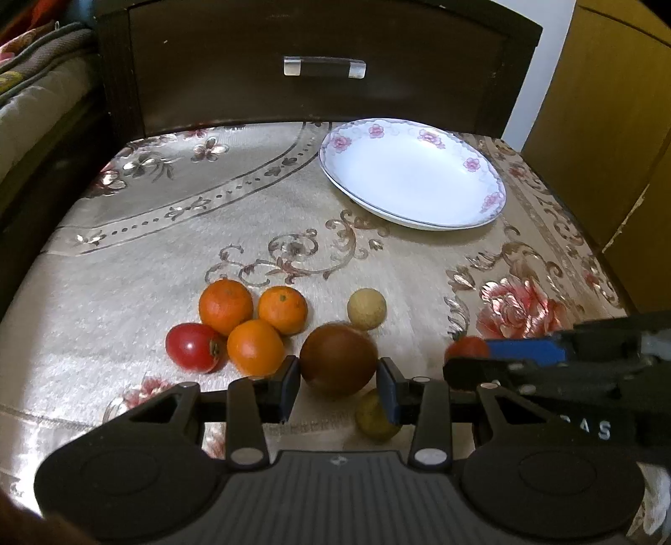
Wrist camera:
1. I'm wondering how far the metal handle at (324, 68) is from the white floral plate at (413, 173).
My estimate is 15.2 cm.
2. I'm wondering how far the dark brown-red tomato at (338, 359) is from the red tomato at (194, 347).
My estimate is 8.2 cm.
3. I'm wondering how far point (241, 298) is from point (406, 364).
My estimate is 11.0 cm.
